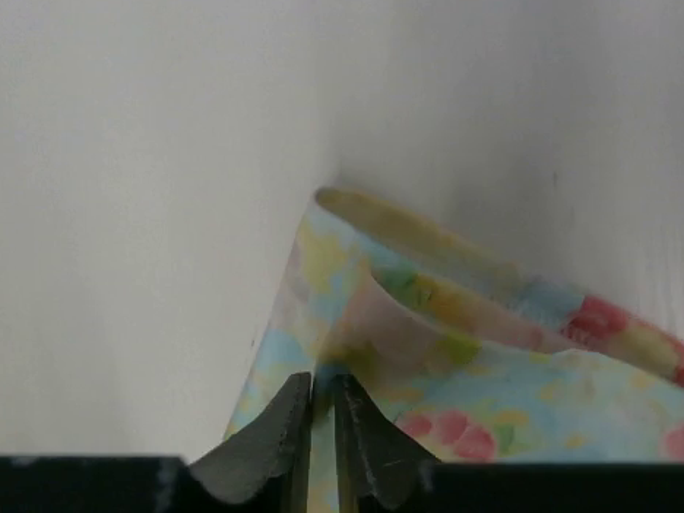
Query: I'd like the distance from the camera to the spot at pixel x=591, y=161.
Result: ~18.2 cm
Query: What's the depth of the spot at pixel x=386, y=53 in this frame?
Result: ~20.8 cm
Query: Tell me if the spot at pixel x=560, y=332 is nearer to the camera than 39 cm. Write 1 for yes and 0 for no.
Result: 1
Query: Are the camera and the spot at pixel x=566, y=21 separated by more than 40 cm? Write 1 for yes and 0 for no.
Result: 0
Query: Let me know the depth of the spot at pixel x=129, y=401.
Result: ~27.7 cm
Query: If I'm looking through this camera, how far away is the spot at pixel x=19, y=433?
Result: ~31.8 cm
